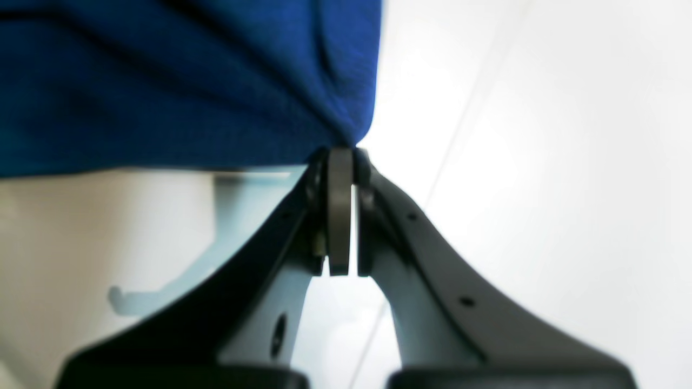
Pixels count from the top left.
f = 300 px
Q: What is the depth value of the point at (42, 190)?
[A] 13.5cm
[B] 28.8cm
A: A
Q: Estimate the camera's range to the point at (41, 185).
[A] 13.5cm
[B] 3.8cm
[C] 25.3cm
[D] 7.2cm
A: A
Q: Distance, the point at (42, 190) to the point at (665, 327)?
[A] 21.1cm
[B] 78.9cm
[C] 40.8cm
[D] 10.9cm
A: C
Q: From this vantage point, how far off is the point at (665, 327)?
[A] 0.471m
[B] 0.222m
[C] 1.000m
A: B
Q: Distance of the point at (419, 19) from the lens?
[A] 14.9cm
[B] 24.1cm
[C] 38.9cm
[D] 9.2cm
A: A
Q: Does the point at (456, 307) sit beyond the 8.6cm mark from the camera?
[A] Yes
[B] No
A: B
